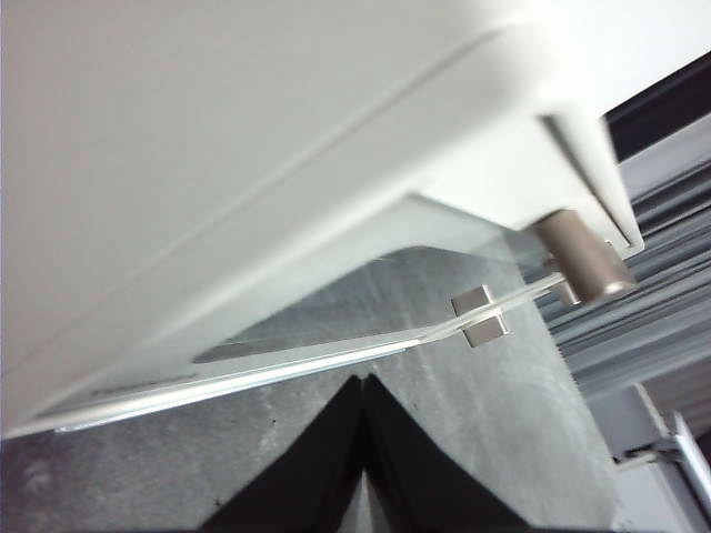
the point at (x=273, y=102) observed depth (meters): 0.091
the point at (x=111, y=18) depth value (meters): 0.116
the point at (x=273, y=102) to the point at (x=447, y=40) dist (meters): 0.033
